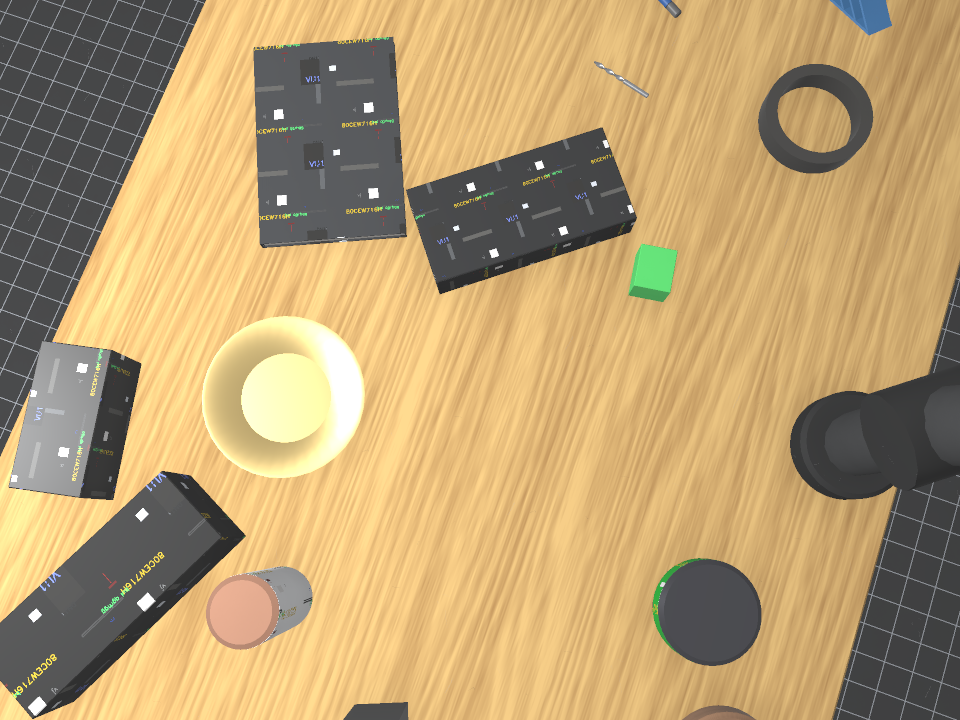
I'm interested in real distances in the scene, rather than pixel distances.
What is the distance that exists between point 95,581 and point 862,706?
115.9 cm

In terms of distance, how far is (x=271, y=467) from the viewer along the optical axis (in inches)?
31.29

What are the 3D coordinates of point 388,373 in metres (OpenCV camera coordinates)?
(-0.082, 0.012, 0.822)

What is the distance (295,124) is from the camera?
2.799 ft

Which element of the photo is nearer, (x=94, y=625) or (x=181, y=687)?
(x=94, y=625)

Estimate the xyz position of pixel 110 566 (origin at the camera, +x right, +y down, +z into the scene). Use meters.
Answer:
(-0.293, 0.164, 0.723)

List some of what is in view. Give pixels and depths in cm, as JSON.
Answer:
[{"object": "box", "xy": [521, 210], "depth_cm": 80.4}, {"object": "book", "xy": [328, 143], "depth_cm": 84.9}]

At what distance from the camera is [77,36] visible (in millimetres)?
1599

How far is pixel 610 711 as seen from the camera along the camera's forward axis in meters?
0.768

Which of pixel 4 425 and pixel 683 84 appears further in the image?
pixel 4 425

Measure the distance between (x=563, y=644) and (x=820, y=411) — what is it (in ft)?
0.968

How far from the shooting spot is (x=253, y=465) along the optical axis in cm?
79.5

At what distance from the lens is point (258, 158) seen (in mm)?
847

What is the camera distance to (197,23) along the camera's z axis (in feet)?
2.907

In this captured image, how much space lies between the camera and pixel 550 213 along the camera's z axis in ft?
2.635

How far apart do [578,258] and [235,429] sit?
1.130 feet

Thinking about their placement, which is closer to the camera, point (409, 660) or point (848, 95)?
point (409, 660)

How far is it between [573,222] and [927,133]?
1.161ft
